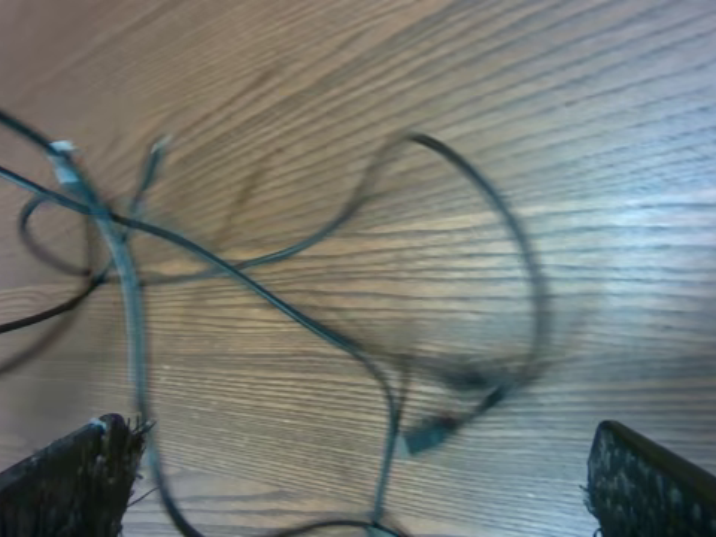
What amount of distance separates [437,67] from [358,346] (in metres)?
0.16

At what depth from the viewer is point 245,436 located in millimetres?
343

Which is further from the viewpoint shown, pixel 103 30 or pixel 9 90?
pixel 9 90

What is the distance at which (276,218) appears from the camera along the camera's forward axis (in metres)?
0.33

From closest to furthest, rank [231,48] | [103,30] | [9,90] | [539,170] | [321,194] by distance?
[539,170], [321,194], [231,48], [103,30], [9,90]

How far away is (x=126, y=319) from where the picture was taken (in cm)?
42.4

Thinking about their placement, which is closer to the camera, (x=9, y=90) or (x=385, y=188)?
(x=385, y=188)

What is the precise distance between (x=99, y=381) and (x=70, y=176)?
0.20 metres

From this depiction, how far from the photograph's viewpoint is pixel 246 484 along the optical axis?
1.122ft

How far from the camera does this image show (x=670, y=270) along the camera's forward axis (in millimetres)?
201

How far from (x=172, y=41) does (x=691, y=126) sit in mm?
369

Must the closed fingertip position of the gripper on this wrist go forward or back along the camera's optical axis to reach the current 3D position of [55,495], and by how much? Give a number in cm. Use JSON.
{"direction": "back", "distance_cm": 2.3}

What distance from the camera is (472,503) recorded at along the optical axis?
0.821 feet

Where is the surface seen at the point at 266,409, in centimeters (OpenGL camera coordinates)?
(-6.2, -9.6, -33.2)

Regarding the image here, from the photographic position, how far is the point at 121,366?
0.43 meters

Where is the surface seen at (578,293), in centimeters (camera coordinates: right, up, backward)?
(10.2, -1.1, -22.2)

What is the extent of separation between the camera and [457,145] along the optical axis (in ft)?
0.84

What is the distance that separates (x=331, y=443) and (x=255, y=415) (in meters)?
0.07

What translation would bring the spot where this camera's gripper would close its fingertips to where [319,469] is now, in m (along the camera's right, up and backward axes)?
(-0.026, -0.092, -0.211)

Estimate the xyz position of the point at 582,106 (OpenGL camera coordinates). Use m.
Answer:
(0.104, 0.075, -0.221)

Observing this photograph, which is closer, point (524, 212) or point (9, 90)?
point (524, 212)

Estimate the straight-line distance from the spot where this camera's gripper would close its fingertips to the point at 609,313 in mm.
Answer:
164

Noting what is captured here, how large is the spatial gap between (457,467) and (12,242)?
546 millimetres

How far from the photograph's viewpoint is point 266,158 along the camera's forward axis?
33.2 centimetres

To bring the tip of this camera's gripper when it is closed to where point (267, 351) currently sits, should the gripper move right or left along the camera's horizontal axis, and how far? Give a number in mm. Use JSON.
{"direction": "left", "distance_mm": 63}

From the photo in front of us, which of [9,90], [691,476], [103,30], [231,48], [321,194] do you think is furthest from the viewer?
[9,90]

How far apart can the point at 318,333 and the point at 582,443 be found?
0.524 feet
